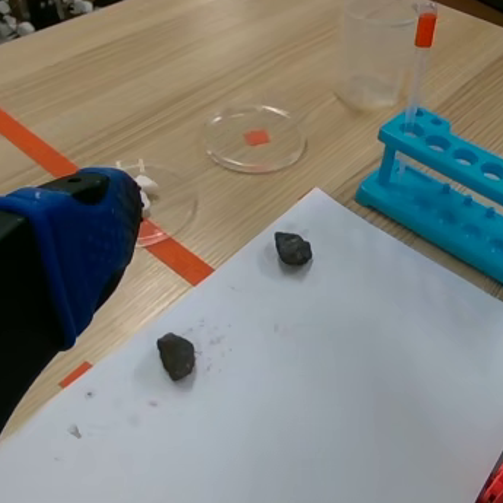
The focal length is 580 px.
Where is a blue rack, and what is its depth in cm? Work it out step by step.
Pixel: (470, 229)
Opposite edges: (447, 250), (499, 157)
Apparent size = sqrt((499 - 447)^2 + (250 - 157)^2) = 107 px
Actual size ≈ 7.6 cm
Depth = focal length * actual size / apparent size = 580 * 7.6 / 107 = 41.2 cm
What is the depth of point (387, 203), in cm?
44.1
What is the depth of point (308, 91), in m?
0.58
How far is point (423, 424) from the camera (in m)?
0.33
